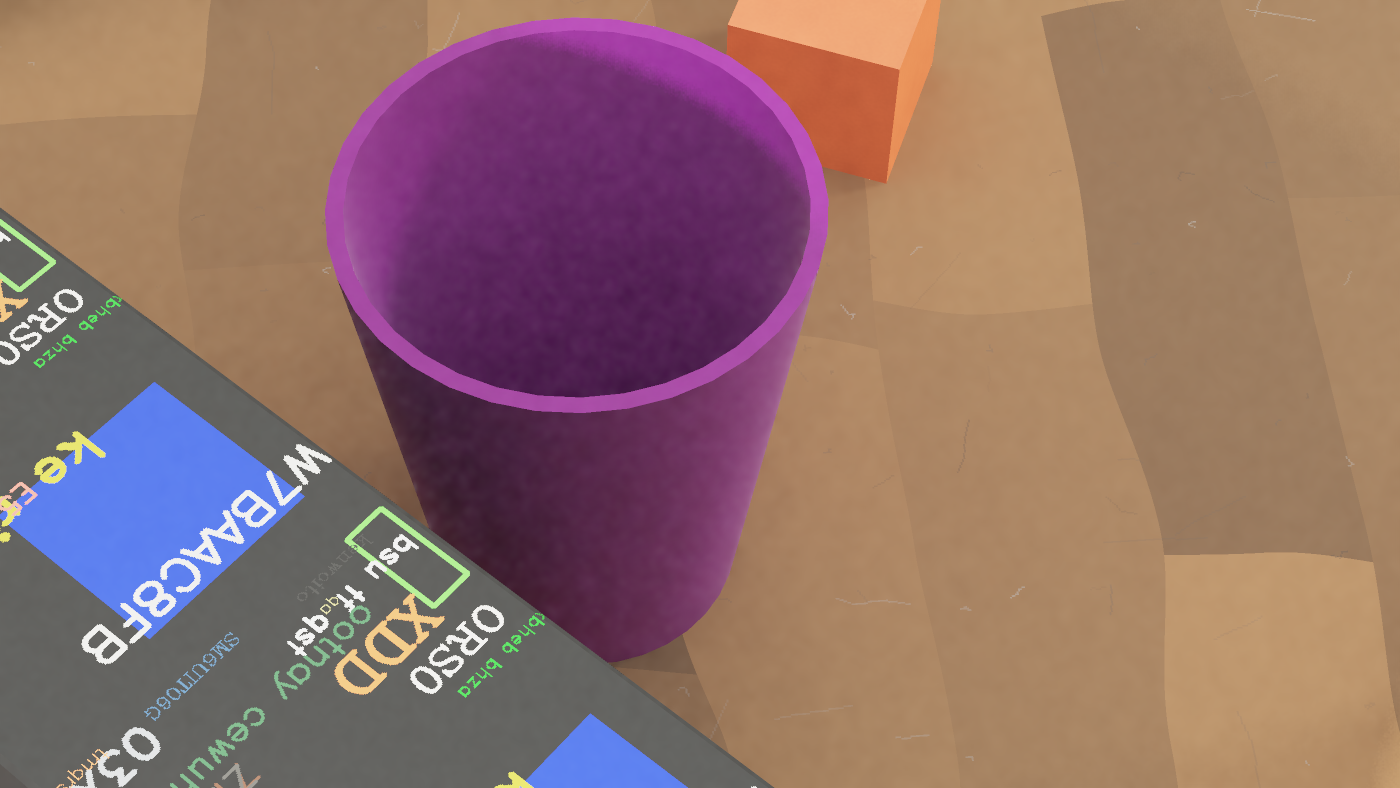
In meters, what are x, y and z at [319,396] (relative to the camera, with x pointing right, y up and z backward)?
(-0.079, -0.001, -0.553)

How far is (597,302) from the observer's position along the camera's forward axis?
1.713ft

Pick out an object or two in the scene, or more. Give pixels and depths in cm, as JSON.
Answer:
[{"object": "cube", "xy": [842, 70], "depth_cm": 56.3}]

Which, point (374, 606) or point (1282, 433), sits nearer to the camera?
point (374, 606)

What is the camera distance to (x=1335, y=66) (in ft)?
1.999

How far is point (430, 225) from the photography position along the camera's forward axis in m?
0.487

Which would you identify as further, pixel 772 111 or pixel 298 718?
pixel 772 111

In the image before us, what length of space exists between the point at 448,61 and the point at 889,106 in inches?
5.17

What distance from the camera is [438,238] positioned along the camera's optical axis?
0.491 m

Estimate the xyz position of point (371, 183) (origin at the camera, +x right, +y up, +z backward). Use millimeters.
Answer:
(-57, 36, -462)

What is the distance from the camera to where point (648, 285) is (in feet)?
1.691

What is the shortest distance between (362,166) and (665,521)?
0.265ft

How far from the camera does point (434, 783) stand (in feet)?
1.008

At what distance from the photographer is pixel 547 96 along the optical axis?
1.578ft

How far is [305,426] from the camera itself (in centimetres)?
54.9

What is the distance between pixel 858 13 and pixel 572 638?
0.274 meters

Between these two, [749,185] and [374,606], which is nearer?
[374,606]

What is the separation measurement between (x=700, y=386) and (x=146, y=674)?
0.135 metres
